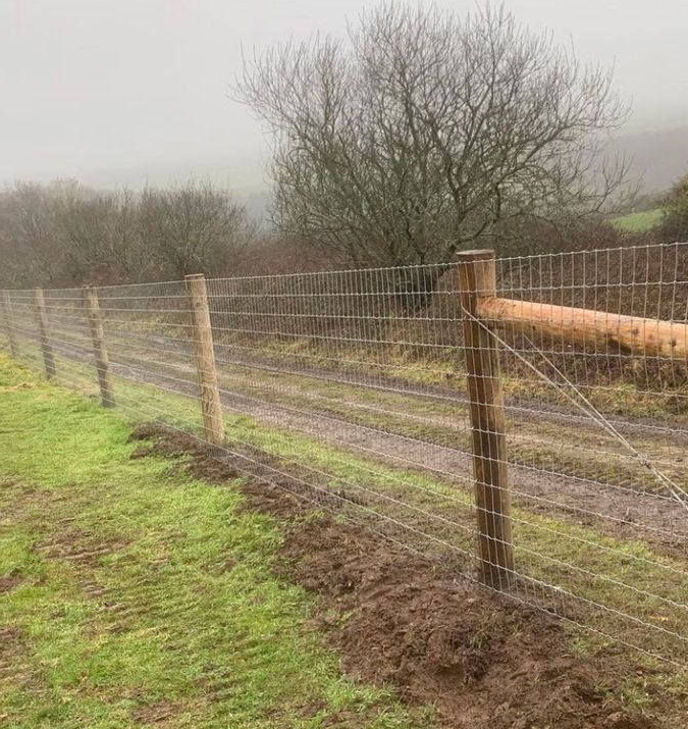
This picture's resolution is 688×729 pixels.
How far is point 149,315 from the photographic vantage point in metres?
8.05

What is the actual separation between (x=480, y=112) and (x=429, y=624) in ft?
41.7

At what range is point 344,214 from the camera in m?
15.2

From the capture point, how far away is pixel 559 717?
8.45ft

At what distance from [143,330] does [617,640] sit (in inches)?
260

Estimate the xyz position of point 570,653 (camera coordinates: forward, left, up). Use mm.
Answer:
(2960, -980, -1250)

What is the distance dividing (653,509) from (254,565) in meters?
2.74

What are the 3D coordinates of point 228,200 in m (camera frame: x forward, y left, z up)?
(27.32, 4.40, 6.27)

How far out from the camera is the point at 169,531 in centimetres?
506

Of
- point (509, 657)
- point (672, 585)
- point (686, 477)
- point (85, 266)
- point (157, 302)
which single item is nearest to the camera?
point (509, 657)

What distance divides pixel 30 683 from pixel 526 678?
2.31m

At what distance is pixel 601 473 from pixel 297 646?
3244 millimetres

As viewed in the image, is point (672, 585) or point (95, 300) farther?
point (95, 300)

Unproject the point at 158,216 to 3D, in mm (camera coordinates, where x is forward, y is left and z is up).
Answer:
(27068, 7016, 5579)

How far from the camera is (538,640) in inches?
121

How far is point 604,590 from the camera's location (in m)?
3.54

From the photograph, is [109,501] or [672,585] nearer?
[672,585]

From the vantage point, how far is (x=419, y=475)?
5793mm

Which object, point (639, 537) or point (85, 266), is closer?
point (639, 537)

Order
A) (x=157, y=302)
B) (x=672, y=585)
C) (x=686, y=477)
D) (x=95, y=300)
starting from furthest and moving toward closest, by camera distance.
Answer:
1. (x=95, y=300)
2. (x=157, y=302)
3. (x=686, y=477)
4. (x=672, y=585)

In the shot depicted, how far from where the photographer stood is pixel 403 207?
47.0 feet

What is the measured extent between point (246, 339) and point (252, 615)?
3.19 metres

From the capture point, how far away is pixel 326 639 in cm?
339
